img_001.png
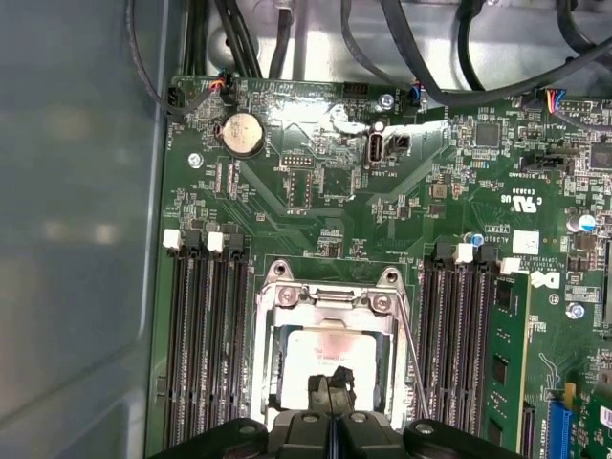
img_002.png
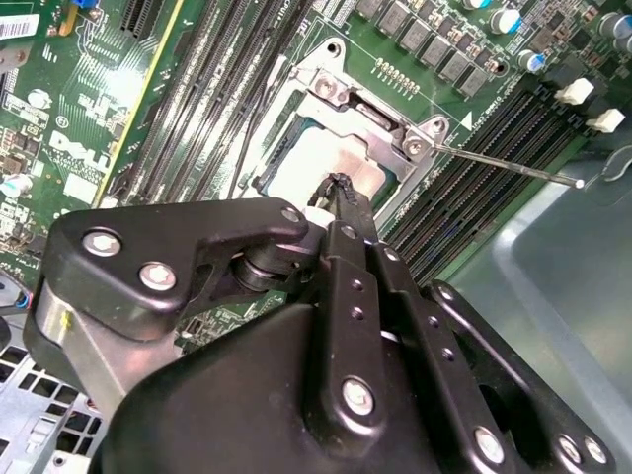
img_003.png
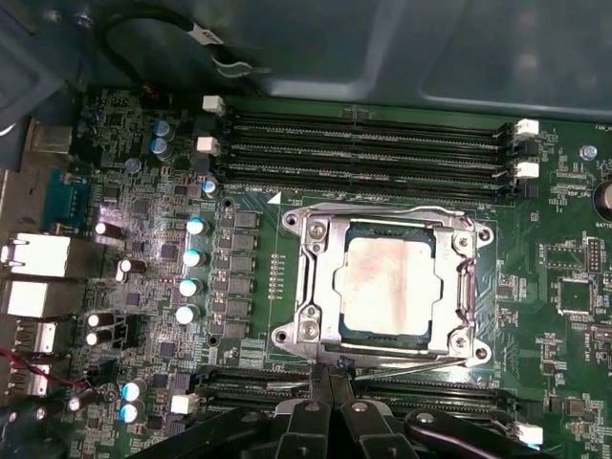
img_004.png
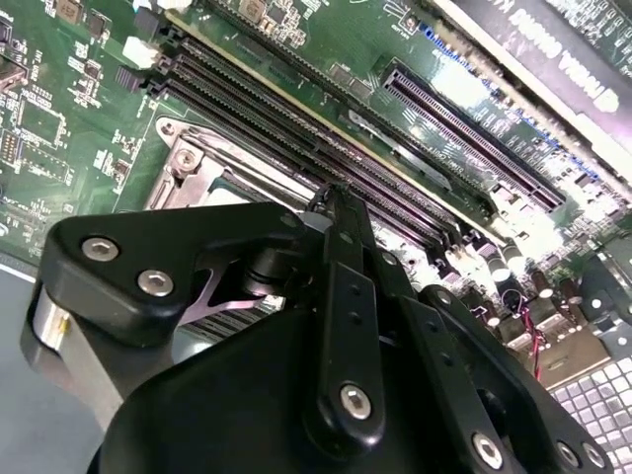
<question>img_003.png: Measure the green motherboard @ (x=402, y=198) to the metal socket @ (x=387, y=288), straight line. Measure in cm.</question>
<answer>roughly 4.6 cm</answer>
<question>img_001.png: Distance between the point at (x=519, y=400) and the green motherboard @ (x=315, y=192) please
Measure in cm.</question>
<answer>About 13.0 cm, straight-line.</answer>
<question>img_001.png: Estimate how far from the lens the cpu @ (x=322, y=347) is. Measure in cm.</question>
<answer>Its depth is about 18.4 cm.</answer>
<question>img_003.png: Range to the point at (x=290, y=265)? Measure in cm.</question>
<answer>Depth: 18.5 cm.</answer>
